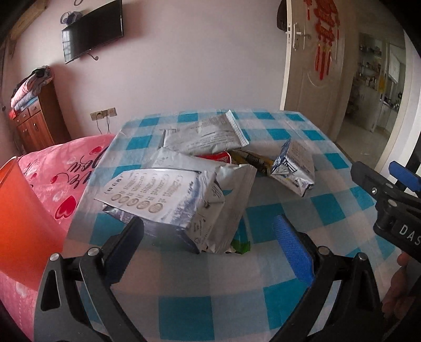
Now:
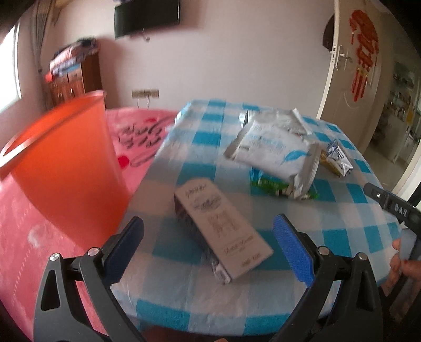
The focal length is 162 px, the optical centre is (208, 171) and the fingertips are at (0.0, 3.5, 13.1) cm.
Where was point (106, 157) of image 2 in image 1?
[33, 216]
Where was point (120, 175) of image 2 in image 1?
[55, 228]
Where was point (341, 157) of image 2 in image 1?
[294, 171]
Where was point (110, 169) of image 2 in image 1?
[41, 226]
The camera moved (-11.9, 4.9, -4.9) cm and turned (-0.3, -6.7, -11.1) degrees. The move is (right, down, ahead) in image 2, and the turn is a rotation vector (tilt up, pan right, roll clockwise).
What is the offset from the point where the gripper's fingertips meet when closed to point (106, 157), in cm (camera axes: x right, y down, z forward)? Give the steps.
Match in image 1: (33, 216)
Lens distortion: too large to triangulate
Estimated depth ≈ 21.0 cm
Right of the camera ≈ -15.3 cm
Down from the camera ≈ -2.2 cm
Offset = (right, down, depth) - fingertips = (-15.3, -2.2, 21.0) - (0.0, 3.5, 13.1) = (-15.3, -5.7, 7.9) cm
Between the fingers? no
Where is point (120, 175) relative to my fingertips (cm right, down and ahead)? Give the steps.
Match in image 1: (55, 228)
Lens distortion: too large to triangulate
Estimated depth ≈ 26.5 cm
Right of the camera ≈ -16.1 cm
Down from the camera ≈ 0.7 cm
Offset = (right, down, depth) - fingertips = (-16.1, 0.7, 26.5) - (0.0, 3.5, 13.1) = (-16.1, -2.8, 13.4) cm
Between the fingers? no
